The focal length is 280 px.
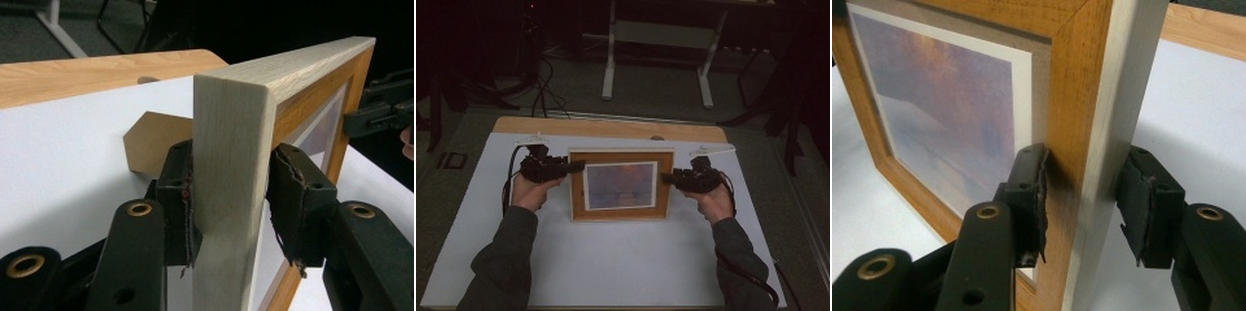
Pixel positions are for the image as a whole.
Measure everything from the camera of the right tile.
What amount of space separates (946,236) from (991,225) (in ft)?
0.577

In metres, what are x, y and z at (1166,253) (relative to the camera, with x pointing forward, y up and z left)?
(0.076, -0.027, -0.035)

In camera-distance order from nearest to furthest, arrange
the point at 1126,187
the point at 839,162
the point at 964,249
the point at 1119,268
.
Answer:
the point at 964,249 → the point at 1126,187 → the point at 1119,268 → the point at 839,162

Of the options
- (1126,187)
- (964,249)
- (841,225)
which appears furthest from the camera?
(841,225)

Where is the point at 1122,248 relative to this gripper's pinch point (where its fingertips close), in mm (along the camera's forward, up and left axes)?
(85, -59, -44)

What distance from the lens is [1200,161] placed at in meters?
0.216

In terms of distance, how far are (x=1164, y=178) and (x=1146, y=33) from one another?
39 millimetres

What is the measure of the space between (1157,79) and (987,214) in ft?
0.855

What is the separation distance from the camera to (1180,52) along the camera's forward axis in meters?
0.289

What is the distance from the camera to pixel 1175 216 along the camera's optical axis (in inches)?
2.84

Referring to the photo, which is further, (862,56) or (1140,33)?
(862,56)

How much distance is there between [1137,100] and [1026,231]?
0.164ft

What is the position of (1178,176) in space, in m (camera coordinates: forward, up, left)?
(0.214, -0.017, -0.109)

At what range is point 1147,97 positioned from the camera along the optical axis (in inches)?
10.51

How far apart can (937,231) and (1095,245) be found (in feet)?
0.543

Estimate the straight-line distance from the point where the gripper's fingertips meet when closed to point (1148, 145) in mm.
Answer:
149

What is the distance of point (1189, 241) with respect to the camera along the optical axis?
6.3cm

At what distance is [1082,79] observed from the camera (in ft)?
0.244

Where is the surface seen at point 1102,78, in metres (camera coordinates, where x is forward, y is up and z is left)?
(0.070, 0.019, -0.016)

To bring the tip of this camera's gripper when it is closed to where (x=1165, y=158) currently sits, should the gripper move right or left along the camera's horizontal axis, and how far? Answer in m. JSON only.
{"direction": "right", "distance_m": 0.089}

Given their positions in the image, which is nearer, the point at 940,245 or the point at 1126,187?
the point at 1126,187

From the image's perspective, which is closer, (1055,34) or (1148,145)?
(1055,34)

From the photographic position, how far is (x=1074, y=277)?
0.100 meters

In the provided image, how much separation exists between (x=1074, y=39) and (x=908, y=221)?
0.804ft

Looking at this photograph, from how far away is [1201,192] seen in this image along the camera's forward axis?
202 mm

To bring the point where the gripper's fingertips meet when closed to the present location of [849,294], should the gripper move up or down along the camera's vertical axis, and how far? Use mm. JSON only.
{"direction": "down", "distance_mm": 18}

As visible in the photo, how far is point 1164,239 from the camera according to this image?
7.4cm
